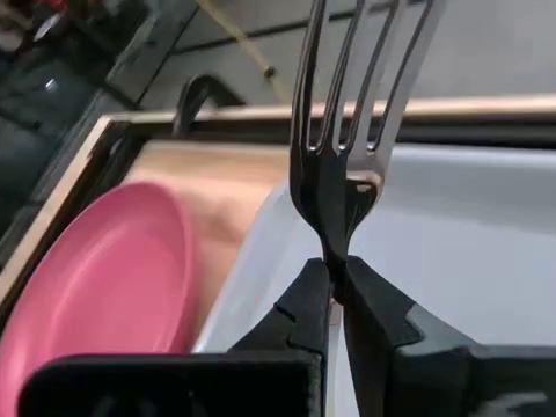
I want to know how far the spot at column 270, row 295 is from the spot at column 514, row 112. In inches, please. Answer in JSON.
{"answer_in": 7.2}
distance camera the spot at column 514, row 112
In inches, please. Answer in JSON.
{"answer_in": 7.8}
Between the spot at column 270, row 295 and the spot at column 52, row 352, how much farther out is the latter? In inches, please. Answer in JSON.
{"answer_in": 4.0}
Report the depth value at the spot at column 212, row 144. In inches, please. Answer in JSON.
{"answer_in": 15.1}
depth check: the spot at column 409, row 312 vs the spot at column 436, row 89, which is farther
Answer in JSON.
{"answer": "spot at column 436, row 89"}
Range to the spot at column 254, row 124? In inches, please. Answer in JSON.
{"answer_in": 13.3}
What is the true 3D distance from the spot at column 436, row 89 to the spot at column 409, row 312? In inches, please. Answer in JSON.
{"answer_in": 54.0}
